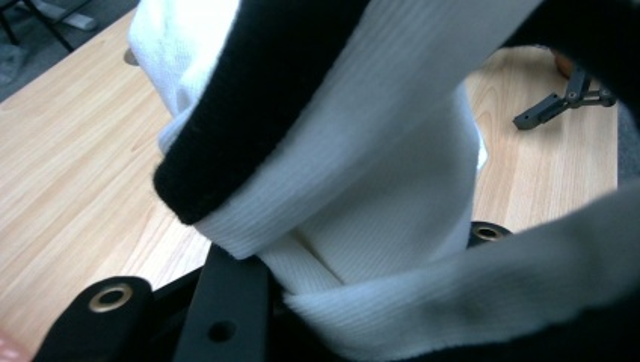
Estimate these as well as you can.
Q1. Find the cloth and give the pixel. If something is missing from the image, reply null.
A1. (393, 174)

Q2. Determine whether the surface at (483, 181) is positioned at a distance of less than 5 inches from the camera.
A2. No

Q3. At what distance from the camera does the surface at (225, 281) appear? Tell me briefly.
A3. I'd estimate 2.6 inches.

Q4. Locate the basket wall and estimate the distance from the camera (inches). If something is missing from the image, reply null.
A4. null

